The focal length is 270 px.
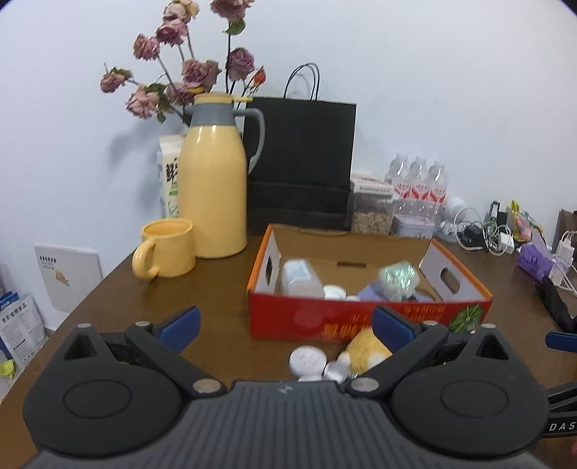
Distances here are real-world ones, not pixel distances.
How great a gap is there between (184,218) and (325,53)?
556 millimetres

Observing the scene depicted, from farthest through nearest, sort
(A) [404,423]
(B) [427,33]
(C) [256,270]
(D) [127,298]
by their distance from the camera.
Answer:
(B) [427,33] > (D) [127,298] > (C) [256,270] > (A) [404,423]

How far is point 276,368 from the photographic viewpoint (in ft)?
0.90

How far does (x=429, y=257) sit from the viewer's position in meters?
0.48

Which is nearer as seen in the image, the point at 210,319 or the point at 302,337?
the point at 302,337

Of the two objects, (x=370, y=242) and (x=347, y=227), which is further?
(x=347, y=227)

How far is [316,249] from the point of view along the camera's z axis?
20.08 inches

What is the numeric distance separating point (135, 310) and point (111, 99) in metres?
0.68

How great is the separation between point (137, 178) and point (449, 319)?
32.86 inches

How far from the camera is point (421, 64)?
582mm

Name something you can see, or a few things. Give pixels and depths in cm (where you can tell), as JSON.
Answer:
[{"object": "yellow mug", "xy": [166, 248], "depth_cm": 41.2}, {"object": "red cardboard box", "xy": [361, 318], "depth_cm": 29.2}, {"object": "yellow thermos", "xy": [213, 187], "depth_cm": 46.4}, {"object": "shiny green packet", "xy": [399, 280], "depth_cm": 37.0}, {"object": "clear container", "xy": [301, 278]}, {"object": "yellow-and-white plush toy", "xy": [366, 352], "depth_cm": 24.0}]

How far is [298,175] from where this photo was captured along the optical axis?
0.61m

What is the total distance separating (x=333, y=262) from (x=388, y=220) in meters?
0.21

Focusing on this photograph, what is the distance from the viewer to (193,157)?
0.44m

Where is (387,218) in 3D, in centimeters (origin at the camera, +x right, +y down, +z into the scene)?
(24.2, -5.3, 62.1)

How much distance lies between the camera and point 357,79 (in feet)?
2.01

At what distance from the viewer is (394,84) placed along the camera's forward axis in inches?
24.12

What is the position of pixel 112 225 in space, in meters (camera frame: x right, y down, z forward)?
(-0.582, -0.052, 0.763)
